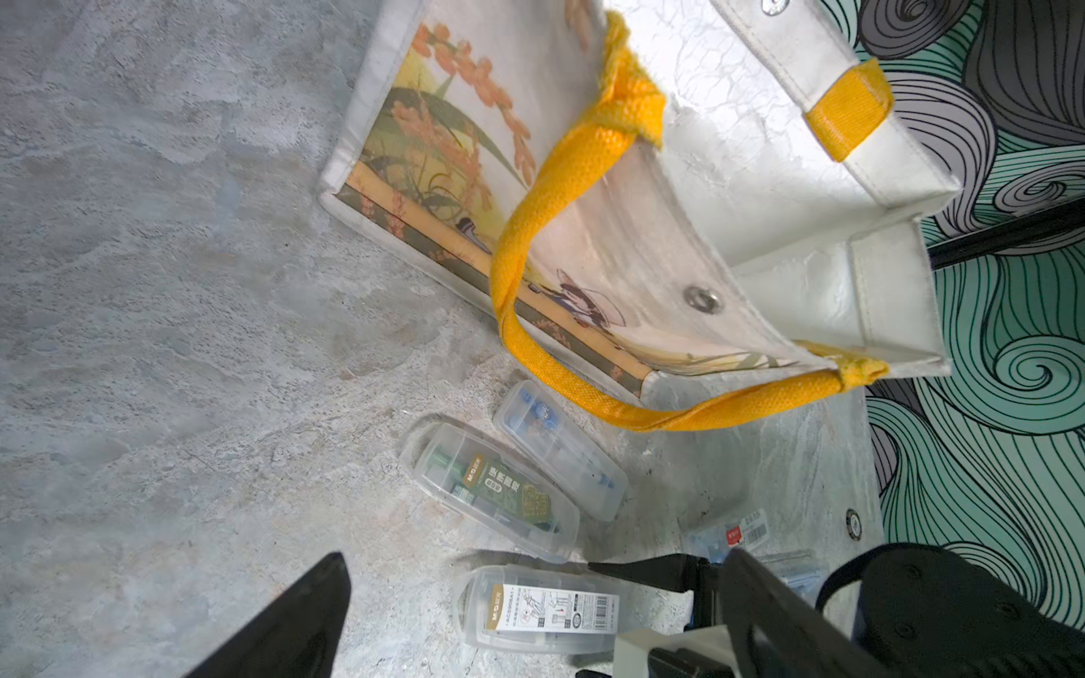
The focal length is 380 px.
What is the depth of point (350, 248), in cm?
26.0
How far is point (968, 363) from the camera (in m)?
0.622
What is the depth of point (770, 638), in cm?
7.5
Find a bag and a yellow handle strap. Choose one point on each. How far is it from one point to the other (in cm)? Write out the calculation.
Bag: pixel (710, 307), depth ≈ 13.7 cm
Yellow handle strap: pixel (623, 116), depth ≈ 10.1 cm
Difference in the image plane ≈ 5.9 cm
Depth difference = 13.7 − 10.1 = 3.6 cm
Total distance = √(difference in the image plane² + depth difference²) = √(5.9² + 3.6²) = 6.9 cm
